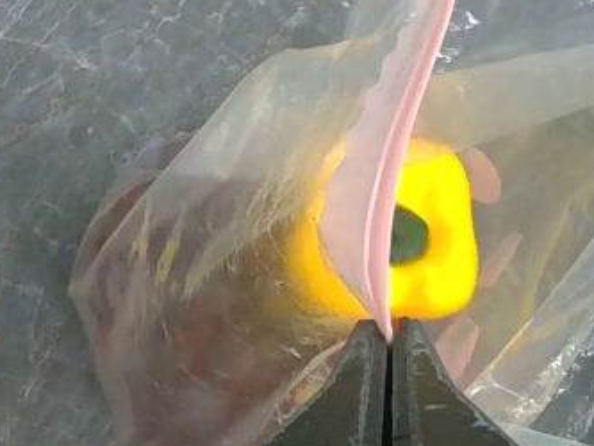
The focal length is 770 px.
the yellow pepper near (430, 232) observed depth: 222 millimeters
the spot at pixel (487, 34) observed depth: 206 millimeters
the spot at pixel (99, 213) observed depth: 420 millimeters
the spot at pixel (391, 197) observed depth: 142 millimeters
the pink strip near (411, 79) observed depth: 149 millimeters
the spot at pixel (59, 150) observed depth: 427 millimeters
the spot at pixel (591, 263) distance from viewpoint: 205 millimeters
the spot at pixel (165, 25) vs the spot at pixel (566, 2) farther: the spot at pixel (165, 25)
